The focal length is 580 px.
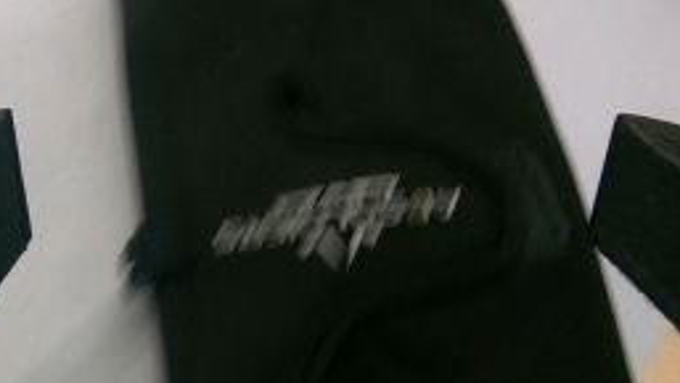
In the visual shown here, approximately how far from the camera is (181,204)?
0.14 metres

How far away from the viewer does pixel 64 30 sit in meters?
0.16

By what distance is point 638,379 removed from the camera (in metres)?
0.16

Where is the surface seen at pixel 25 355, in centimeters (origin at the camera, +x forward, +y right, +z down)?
(12.7, -7.2, 3.8)

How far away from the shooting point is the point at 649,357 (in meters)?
0.16

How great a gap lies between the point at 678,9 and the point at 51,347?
9.04 inches

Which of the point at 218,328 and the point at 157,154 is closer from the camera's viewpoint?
the point at 218,328

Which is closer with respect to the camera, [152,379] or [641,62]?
[152,379]

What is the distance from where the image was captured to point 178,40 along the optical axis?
0.526 feet

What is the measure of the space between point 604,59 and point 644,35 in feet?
0.07

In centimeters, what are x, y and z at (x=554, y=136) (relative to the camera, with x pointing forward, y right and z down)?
(17.3, 6.1, -1.6)

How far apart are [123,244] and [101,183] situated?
1.8 centimetres

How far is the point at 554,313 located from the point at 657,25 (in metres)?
0.12

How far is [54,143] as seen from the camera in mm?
146

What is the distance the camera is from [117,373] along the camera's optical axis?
0.428 ft

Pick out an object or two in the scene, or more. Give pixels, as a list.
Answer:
- glove [347,157]

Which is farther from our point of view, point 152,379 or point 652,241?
point 152,379

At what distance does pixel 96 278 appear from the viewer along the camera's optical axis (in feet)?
0.45
